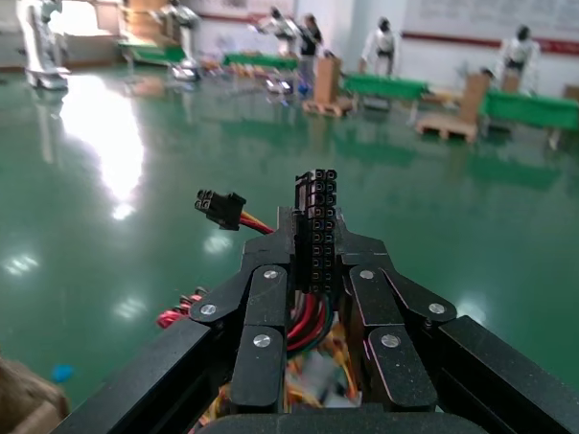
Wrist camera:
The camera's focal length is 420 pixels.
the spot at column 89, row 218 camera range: 8.8 ft
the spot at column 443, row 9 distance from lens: 20.3 ft
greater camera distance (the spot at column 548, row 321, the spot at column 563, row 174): The spot at column 563, row 174
